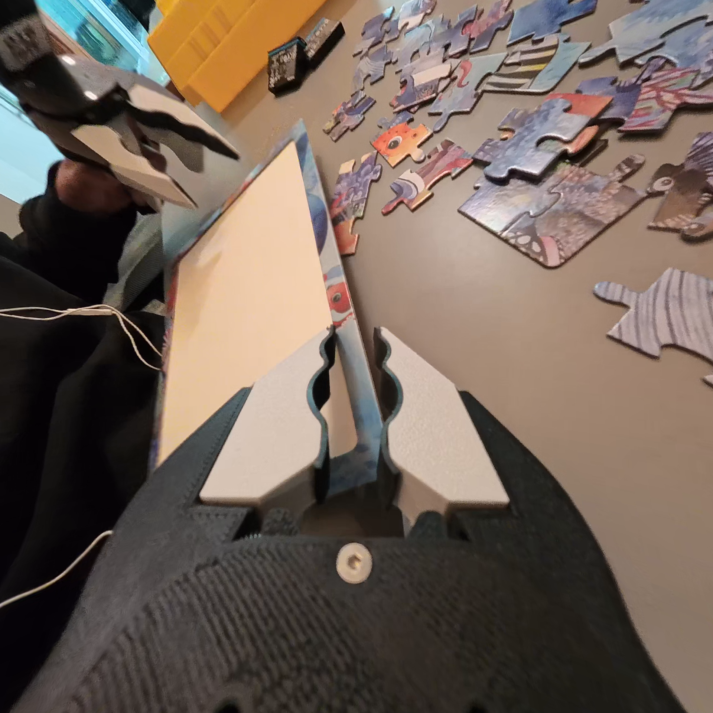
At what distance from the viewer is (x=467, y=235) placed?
16.8 cm

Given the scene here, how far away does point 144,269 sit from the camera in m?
0.475

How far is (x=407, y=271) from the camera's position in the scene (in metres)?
0.180

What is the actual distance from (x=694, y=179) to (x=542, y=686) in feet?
0.597

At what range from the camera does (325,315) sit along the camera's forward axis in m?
0.167

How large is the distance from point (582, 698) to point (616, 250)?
15.3 cm

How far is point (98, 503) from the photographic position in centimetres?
24.0

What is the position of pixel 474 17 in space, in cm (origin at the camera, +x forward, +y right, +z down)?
(22.6, 8.9, -25.6)

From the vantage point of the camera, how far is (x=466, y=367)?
0.468ft

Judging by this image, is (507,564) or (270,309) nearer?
(507,564)

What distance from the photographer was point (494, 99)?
192 millimetres

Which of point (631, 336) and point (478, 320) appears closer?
point (631, 336)

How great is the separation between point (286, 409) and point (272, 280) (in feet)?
0.485

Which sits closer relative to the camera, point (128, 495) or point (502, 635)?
point (502, 635)

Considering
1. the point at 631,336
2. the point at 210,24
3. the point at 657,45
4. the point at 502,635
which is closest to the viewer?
the point at 502,635

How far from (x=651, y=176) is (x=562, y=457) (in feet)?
0.424

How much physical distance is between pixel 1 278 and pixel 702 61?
1.628 feet

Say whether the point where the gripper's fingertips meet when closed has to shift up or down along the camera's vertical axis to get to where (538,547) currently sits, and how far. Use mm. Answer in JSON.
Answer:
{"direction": "down", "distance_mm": 50}

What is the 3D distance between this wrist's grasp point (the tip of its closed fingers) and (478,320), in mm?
61

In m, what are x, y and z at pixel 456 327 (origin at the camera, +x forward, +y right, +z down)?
(0.152, 0.051, -0.015)

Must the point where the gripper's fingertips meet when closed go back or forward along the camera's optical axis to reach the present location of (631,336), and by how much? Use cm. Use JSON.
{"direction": "back", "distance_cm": 3.8}

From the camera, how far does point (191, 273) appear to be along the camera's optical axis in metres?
0.298

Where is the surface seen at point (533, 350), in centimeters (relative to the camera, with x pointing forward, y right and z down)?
(13.1, 7.8, -0.3)

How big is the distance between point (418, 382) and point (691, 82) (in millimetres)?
189

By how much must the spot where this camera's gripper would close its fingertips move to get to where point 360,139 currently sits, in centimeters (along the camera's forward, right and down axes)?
(9.8, 0.4, -16.8)

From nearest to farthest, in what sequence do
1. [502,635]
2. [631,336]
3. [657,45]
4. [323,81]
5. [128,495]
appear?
[502,635] → [631,336] → [657,45] → [128,495] → [323,81]

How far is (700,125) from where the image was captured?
0.421ft
